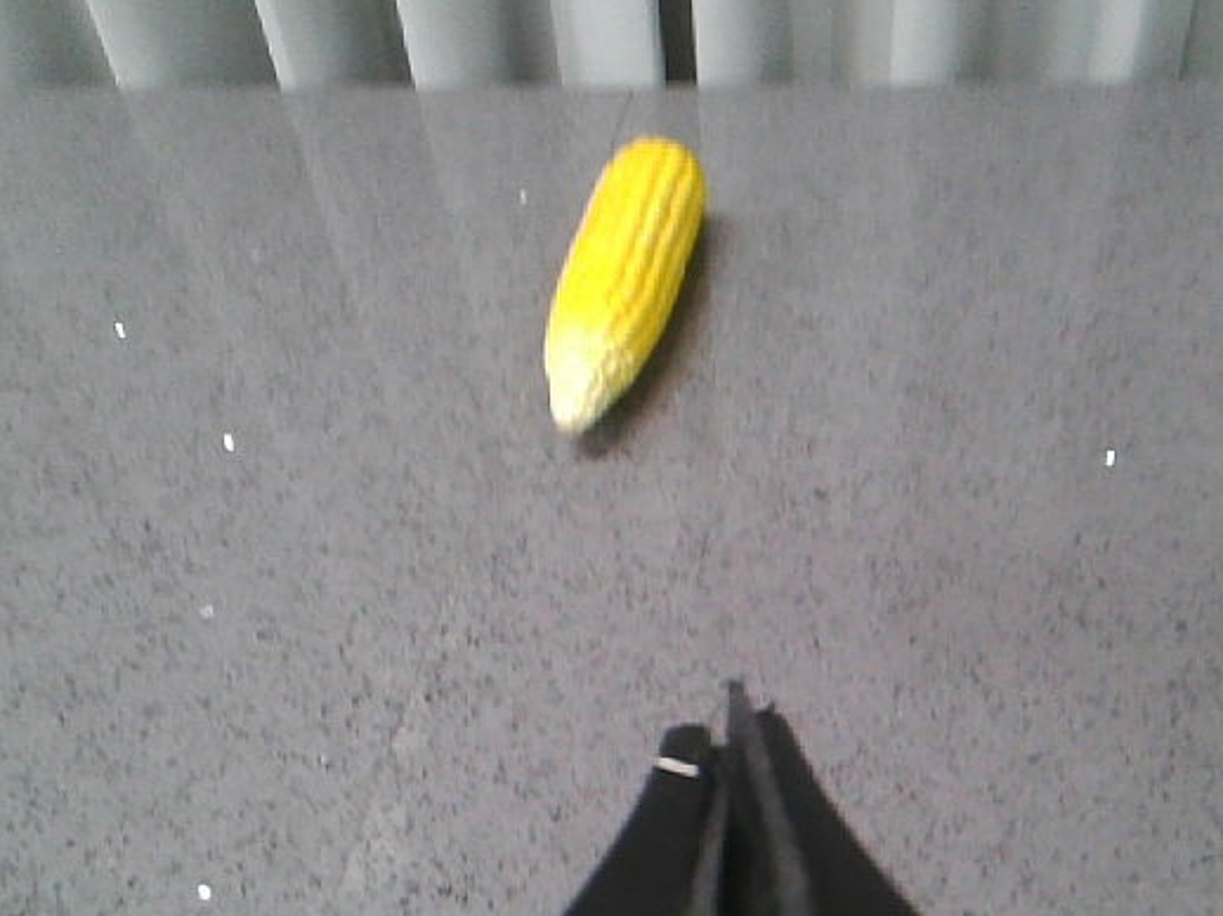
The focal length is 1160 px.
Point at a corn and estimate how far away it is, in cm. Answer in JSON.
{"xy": [631, 249], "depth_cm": 46.7}
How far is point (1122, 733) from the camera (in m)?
0.335
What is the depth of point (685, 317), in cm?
50.2
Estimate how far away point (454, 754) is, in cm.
34.1
